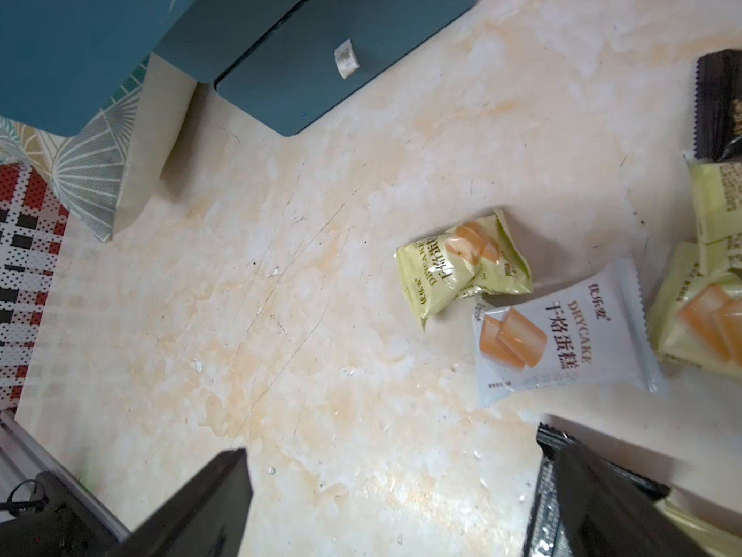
(1) Work out how far the yellow packet seen at (464, 262) is from the camera's viewpoint. Roughly is fine.
Solution: roughly 192 mm
(2) How much distance separates the camera from the white packet seen at (571, 336)? Roughly is fine.
Solution: roughly 170 mm
(3) Please estimate how far the drawer seen at (385, 2) lies ahead of the gripper tips along its pointing axis. Roughly is fine.
Solution: roughly 217 mm
(4) In which lateral direction, left or right, does the yellow packet seen at (464, 262) sit relative to the gripper?
Solution: right
(5) What's the horizontal offset of the white packet seen at (571, 336) from the tool tip in this view? Roughly is fine.
Solution: 81 mm to the right
(6) How much higher or lower than the tool line is the yellow packet seen at (464, 262), as seen by the wrist camera? Roughly is fine.
Solution: 6 mm up
(7) What is the two-direction offset between the gripper axis and the drawer seen at (385, 2)? Roughly is fine.
Solution: 10 mm to the left, 130 mm up
